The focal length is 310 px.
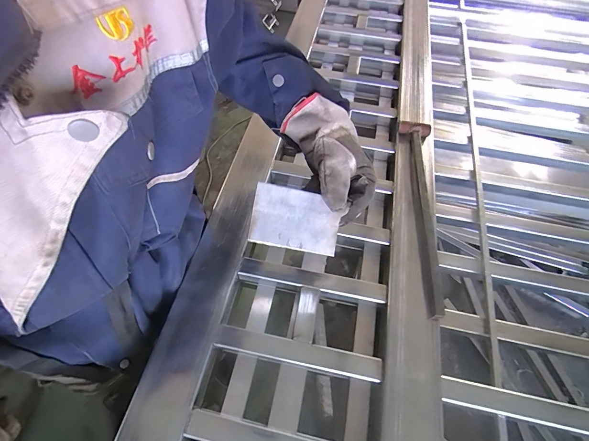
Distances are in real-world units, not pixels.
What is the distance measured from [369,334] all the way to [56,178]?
17.08 inches

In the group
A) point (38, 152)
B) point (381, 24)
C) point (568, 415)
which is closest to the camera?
point (38, 152)

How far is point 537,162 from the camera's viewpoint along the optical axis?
0.72 m

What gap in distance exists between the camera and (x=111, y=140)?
6.87 inches

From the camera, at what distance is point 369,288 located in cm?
49.1

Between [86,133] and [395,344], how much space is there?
43.1cm

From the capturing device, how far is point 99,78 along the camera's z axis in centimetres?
19.0

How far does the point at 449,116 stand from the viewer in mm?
760

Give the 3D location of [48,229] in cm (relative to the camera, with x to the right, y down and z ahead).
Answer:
(-14.8, 0.5, 18.4)

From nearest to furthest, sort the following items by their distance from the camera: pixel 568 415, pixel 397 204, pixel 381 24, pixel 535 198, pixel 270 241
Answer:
pixel 270 241, pixel 568 415, pixel 397 204, pixel 535 198, pixel 381 24

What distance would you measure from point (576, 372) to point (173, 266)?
1598 mm

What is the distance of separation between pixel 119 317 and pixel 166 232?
13.5cm

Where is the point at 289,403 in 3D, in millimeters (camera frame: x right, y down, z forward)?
(-8, 259, 432)

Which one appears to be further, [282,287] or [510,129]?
[510,129]

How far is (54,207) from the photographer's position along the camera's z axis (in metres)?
0.18

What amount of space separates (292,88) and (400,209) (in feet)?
1.00

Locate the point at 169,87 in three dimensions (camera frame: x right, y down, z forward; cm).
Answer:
(-10.7, -11.4, 26.1)

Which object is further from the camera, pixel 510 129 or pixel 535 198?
pixel 510 129

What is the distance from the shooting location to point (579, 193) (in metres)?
0.63

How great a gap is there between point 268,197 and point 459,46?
0.90 metres

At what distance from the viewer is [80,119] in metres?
0.16

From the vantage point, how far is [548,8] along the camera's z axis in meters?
1.03
